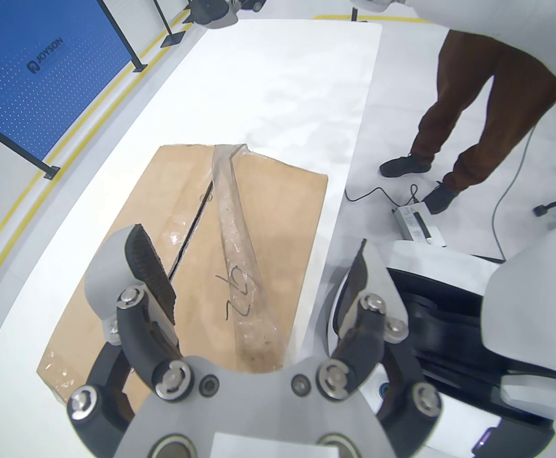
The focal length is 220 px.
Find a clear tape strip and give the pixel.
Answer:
(236, 246)

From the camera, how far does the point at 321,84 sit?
1.870ft

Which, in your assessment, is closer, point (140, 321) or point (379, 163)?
point (140, 321)

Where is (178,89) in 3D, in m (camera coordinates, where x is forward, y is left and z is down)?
(0.621, 0.297, -0.421)

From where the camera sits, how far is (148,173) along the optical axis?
0.915 ft

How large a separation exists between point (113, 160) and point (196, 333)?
1.824 feet

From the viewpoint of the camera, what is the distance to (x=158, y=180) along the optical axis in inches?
10.50

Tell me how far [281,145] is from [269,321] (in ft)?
1.327

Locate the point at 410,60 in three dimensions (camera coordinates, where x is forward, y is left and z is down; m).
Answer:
(1.724, -1.070, -1.356)

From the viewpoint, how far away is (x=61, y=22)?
4.747 feet

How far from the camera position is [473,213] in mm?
1172

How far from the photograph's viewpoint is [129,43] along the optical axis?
6.922 ft

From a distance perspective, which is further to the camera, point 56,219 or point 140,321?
point 56,219

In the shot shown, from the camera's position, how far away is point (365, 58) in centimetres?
60.0

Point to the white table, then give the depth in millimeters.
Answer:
(283,83), 585 millimeters

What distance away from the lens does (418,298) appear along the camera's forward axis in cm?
77.5

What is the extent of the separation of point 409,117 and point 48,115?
2887 millimetres

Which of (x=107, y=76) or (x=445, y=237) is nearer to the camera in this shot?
(x=445, y=237)

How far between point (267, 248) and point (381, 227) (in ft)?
3.630
